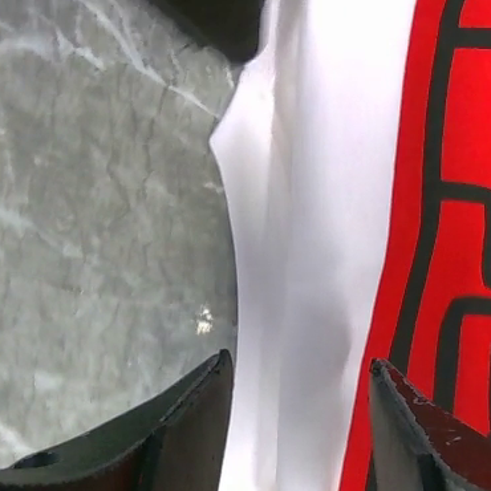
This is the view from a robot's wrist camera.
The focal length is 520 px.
Does reaching the cloth near 486,183 mean moving the hand left or right? Reply in plain English.
Should be right.
Ignoring left-right and up-down, how far ahead of the fingers along the approach axis is the cloth near 486,183? Give it in inches. Round it. Reply in plain English.
The cloth near 486,183: 3 in.
